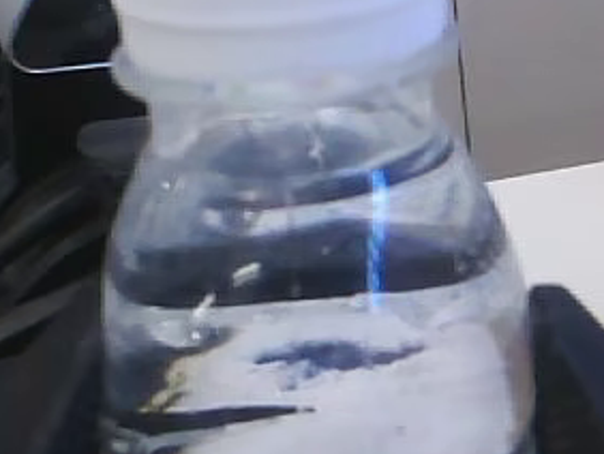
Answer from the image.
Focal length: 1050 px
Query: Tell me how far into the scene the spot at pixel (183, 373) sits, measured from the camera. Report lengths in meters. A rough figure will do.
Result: 0.11 meters
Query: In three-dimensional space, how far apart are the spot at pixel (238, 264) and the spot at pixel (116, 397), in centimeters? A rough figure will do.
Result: 2 centimeters
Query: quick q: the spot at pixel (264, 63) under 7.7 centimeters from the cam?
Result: nope
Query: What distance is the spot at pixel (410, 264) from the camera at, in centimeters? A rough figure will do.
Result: 11 centimeters
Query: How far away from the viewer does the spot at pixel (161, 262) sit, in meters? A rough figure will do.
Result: 0.11 meters
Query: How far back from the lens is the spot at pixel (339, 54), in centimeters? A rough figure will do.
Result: 10 centimeters
